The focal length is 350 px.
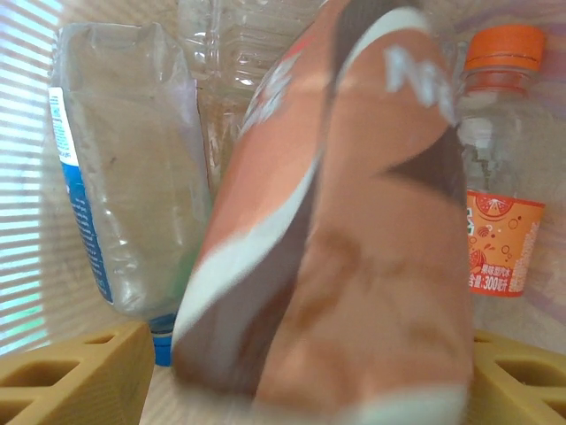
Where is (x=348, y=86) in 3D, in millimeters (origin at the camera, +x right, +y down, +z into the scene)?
(12, -23, 63)

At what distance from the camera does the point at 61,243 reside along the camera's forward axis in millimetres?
155

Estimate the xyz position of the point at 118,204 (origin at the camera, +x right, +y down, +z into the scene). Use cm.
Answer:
(-6.6, -0.3, 13.8)

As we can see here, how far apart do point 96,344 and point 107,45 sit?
10.8 centimetres

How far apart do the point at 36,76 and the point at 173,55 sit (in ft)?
0.17

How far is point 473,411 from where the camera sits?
0.222 ft

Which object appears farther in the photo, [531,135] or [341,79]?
[531,135]

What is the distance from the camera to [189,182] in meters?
0.16

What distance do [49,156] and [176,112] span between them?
0.06 meters

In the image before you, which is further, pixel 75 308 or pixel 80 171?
pixel 75 308

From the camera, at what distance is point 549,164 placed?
5.92 inches

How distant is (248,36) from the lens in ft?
0.53

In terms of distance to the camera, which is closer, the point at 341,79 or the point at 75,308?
the point at 341,79

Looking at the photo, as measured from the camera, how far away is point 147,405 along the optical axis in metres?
0.17

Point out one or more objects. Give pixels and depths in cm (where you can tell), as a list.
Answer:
- clear blue-labelled bottle (116, 195)
- blurred orange-and-brown labelled bottle (353, 221): 5.8 cm

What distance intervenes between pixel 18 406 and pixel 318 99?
2.92 inches

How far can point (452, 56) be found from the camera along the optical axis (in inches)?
6.75

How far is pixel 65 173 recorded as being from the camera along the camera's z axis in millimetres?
134
